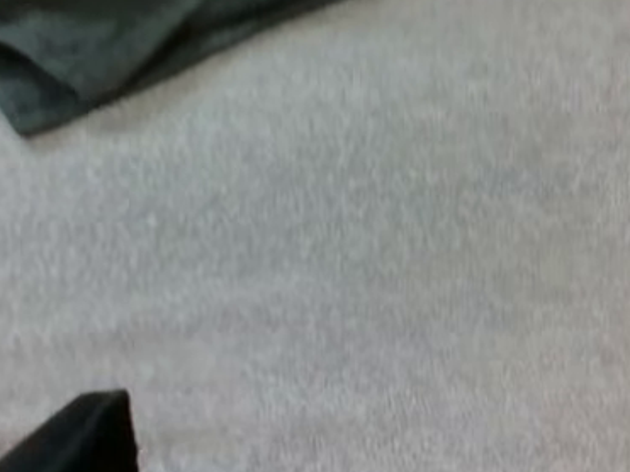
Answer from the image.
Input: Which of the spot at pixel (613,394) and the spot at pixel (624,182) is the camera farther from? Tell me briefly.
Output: It's the spot at pixel (624,182).
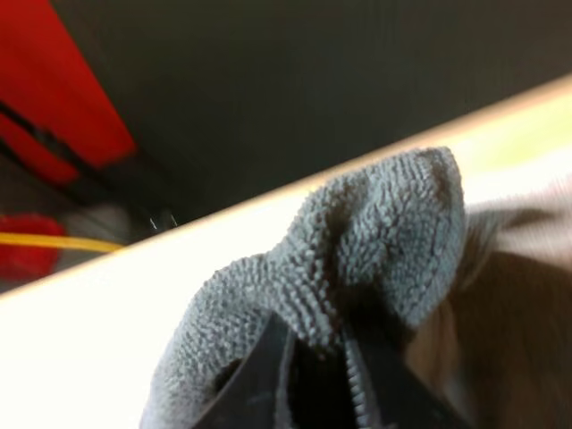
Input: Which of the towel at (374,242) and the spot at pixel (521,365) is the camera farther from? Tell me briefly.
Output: It's the spot at pixel (521,365).
